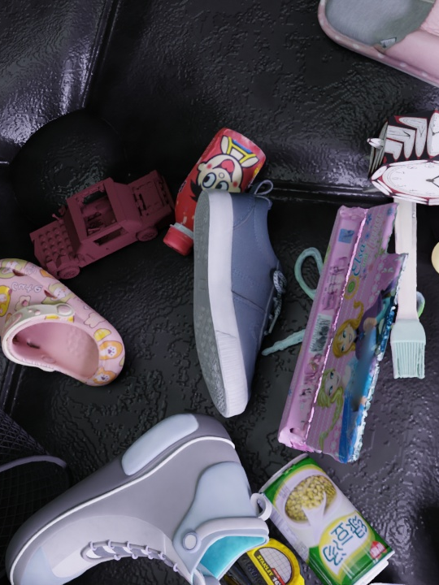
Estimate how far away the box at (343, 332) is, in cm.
66.9
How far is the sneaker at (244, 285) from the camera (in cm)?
75.0
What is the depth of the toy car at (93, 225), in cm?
82.5
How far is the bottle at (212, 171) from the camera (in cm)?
79.9
